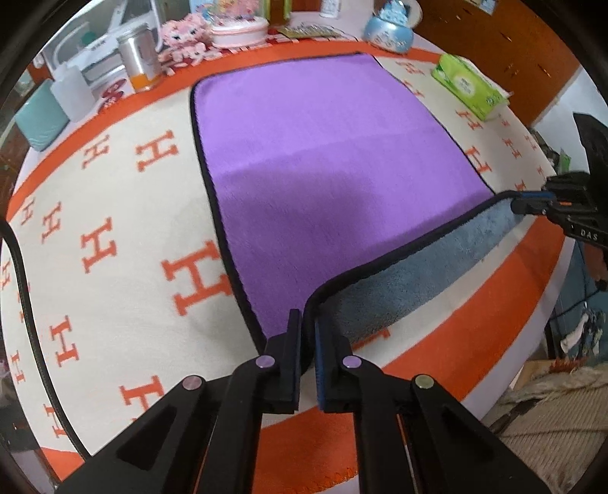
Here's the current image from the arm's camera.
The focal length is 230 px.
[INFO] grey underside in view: Yes.
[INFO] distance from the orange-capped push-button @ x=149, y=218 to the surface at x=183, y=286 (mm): Not in view.
